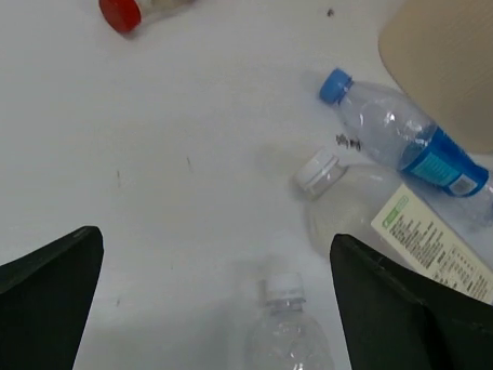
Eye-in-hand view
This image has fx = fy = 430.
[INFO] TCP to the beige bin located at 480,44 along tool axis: 0.283 meters
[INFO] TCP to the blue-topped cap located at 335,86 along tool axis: 0.273 meters
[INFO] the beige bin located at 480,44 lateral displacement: 0.241 meters right
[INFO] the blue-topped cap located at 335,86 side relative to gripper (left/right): Right
